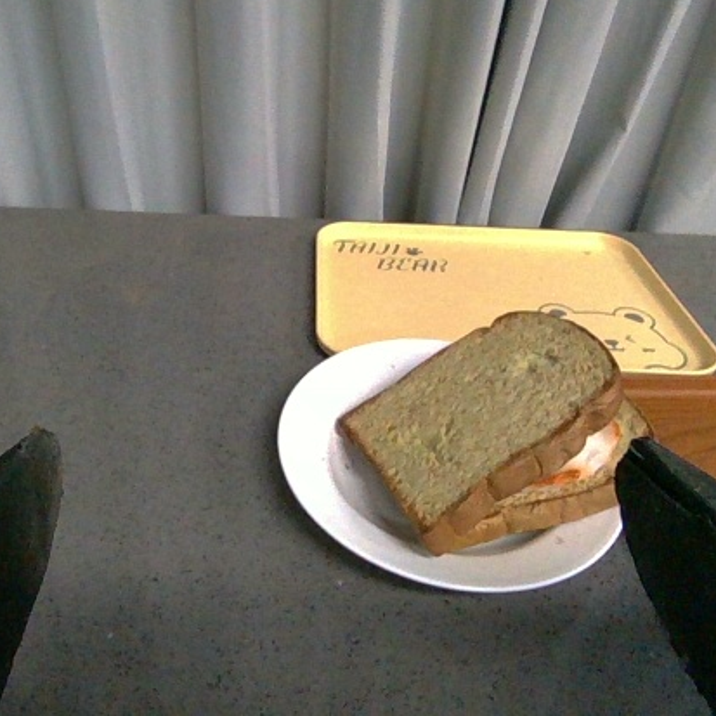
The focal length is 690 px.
Q: Which half of the photo would you search to find the top slice at [479, 403], left or right?
A: right
Q: Going by the picture, should the top slice at [479, 403] be shifted left or right to make it more off-centre?
A: right
